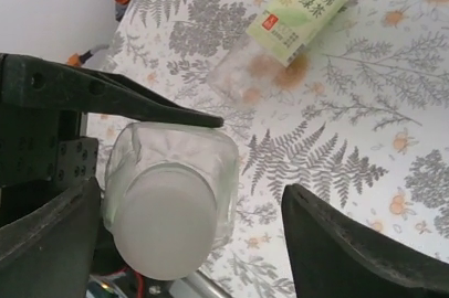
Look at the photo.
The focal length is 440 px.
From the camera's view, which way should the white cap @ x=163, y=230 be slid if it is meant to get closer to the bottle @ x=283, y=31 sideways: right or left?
right
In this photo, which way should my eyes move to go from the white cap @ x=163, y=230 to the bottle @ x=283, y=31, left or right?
right
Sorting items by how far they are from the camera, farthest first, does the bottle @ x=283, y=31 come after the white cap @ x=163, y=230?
no
